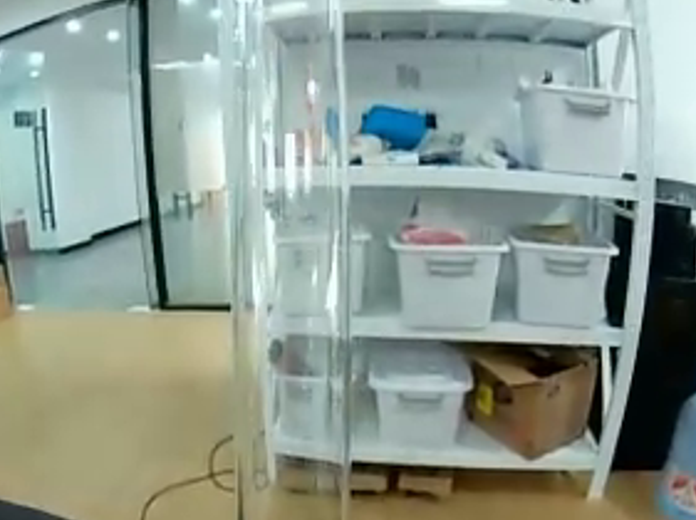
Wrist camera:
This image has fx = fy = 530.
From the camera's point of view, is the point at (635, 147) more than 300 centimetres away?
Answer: No.
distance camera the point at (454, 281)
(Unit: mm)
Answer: 1315 millimetres.
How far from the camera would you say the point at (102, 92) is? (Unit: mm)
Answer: 3507 millimetres.
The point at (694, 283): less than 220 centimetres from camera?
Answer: Yes.
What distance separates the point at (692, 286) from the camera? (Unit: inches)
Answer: 55.8 inches.
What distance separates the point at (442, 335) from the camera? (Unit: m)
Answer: 1.398 metres.
